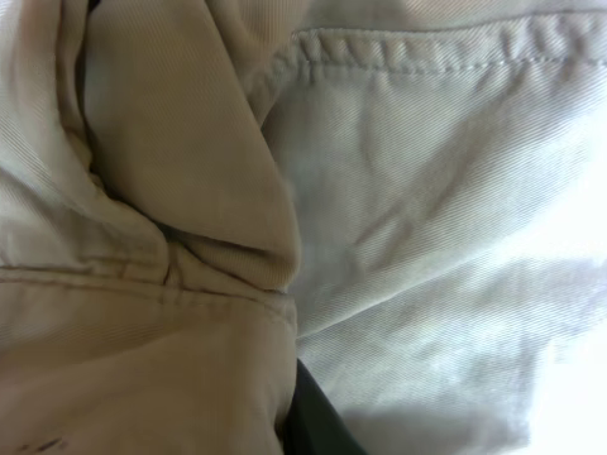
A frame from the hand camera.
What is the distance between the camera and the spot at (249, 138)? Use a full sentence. In this image, the depth of the spot at (249, 138) is roughly 9.0 cm.
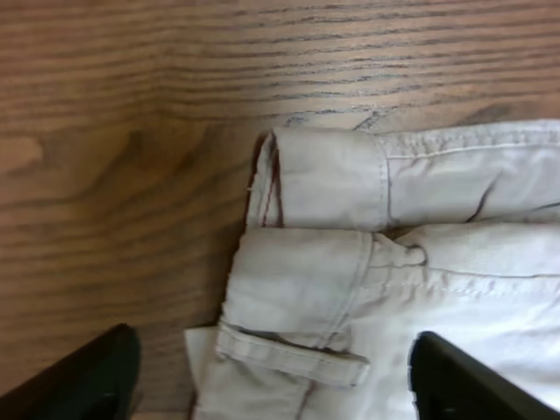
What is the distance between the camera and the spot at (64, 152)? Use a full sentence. In this image, the depth of the spot at (64, 152) is roughly 15.0 cm.
